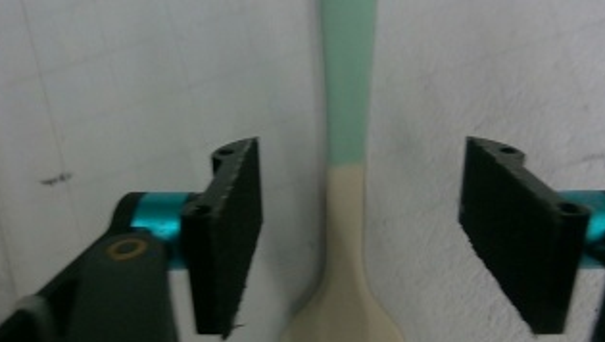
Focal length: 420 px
Operator: dist the spatula located at 348,68 to the surface at 523,254 in centimetres? Just the number.
Robot: 7.8
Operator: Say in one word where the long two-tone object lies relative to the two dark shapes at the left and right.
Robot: between
Operator: The spatula located at 348,68 is how far from the camera in centimetres? Just the number.
Robot: 13.0
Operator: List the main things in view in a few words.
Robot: spatula, black gripper fingers, pale surface with faint lines
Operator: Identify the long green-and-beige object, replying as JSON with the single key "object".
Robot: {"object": "spatula"}
